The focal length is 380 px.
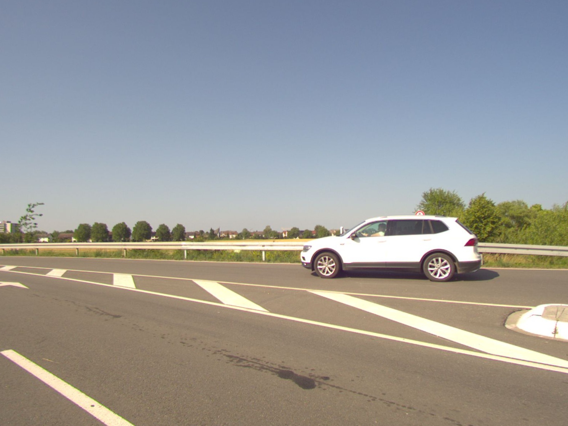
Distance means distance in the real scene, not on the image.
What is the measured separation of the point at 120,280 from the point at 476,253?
9195 mm

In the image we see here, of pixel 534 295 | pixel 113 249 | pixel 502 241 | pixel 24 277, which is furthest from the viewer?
pixel 113 249

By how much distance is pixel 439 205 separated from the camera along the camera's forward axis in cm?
6304

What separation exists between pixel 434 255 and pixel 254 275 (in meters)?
4.85

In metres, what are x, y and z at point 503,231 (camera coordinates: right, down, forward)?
(5.12, 0.42, 9.07)

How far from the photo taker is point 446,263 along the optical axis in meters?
9.31

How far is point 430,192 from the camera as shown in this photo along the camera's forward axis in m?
64.3

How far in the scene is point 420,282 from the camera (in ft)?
30.5

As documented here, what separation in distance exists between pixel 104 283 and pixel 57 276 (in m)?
2.83

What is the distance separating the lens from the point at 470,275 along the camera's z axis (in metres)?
9.05

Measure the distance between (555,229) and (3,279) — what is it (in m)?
28.7

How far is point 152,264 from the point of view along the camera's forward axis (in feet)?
50.2

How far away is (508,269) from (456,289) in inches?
65.0

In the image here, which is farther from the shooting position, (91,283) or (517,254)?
(91,283)

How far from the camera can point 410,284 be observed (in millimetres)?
9053

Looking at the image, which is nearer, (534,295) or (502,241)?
(534,295)

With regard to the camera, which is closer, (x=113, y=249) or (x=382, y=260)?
(x=382, y=260)

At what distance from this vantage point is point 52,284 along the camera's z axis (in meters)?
9.89

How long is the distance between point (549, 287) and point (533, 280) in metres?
0.92

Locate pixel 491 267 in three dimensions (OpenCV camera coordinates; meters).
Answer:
(4.80, 1.24, 8.94)

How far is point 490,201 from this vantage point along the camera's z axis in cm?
2840

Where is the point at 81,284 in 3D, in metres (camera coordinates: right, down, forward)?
(-5.27, 1.81, 9.76)

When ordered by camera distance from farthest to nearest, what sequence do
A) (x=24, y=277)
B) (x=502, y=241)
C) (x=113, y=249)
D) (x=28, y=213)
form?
(x=28, y=213) → (x=113, y=249) → (x=24, y=277) → (x=502, y=241)
